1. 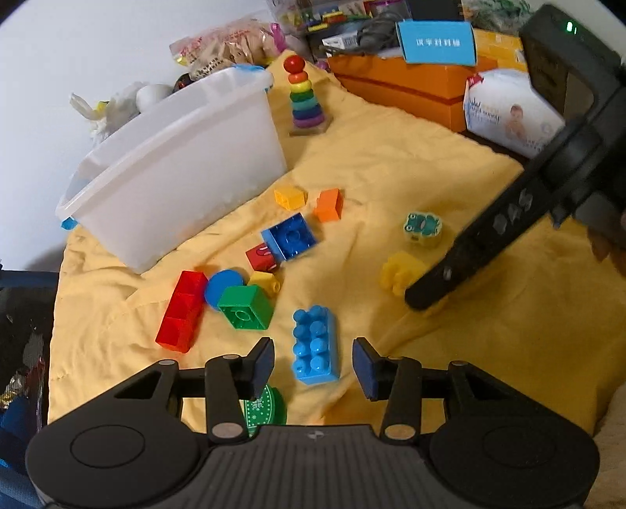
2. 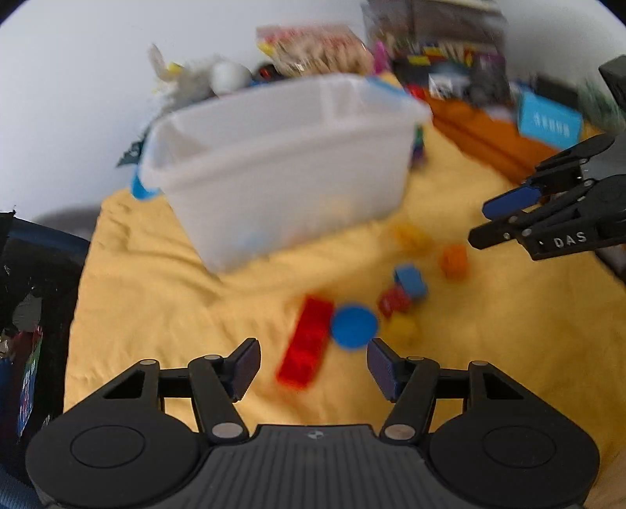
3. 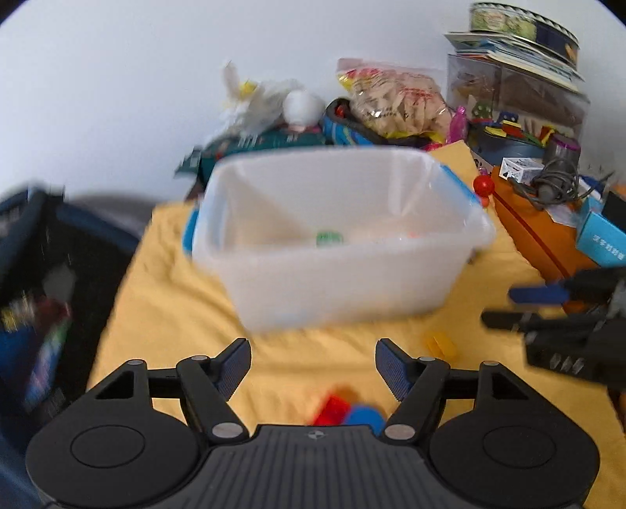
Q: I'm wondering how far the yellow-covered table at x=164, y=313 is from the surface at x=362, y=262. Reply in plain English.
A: They're about 238 mm apart.
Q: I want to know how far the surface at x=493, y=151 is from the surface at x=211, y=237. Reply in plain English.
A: It's about 619 mm.
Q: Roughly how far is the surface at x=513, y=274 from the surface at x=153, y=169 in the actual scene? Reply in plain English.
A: Approximately 874 mm.
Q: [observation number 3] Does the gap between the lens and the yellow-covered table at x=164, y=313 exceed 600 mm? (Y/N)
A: N
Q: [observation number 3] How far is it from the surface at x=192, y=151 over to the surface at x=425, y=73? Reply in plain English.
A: 642 mm or so.
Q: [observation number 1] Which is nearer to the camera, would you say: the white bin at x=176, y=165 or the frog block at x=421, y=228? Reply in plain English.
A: It looks like the frog block is nearer.
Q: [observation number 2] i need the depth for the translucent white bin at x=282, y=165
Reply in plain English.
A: 223 mm from the camera.
